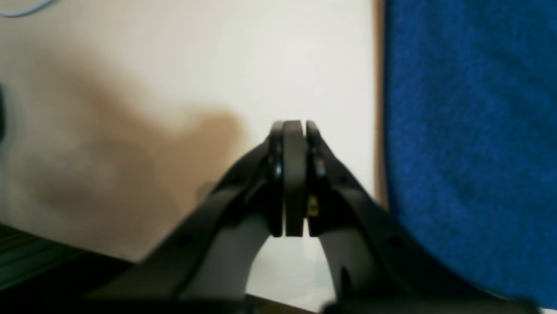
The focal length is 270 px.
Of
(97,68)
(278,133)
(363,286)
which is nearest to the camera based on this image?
(363,286)

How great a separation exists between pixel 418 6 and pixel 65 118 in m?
0.271

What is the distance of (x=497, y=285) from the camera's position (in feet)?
0.468

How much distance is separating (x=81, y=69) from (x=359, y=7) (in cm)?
21.7

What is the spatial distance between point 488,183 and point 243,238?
0.458 feet

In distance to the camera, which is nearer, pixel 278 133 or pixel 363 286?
pixel 363 286

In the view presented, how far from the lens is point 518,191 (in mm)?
139

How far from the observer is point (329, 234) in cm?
9.1

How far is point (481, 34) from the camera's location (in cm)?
13.9

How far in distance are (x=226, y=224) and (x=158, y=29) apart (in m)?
0.188

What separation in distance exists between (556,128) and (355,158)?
106 millimetres

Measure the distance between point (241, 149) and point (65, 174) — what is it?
0.520ft

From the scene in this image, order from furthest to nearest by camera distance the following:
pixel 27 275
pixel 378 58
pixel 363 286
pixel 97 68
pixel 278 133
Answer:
pixel 27 275 → pixel 97 68 → pixel 378 58 → pixel 278 133 → pixel 363 286

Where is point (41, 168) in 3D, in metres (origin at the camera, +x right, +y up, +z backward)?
(-0.201, -0.009, -0.238)

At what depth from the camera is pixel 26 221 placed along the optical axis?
24.5 centimetres

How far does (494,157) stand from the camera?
0.141 m

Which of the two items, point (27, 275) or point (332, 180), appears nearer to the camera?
point (332, 180)

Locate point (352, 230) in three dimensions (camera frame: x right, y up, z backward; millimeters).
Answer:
(20, -20, -72)

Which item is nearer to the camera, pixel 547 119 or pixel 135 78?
pixel 547 119

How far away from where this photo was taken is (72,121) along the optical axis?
227 millimetres

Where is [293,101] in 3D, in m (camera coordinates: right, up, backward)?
(0.010, 0.035, -0.174)

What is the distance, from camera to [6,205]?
0.825 ft

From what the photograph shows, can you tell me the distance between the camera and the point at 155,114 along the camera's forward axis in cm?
20.8
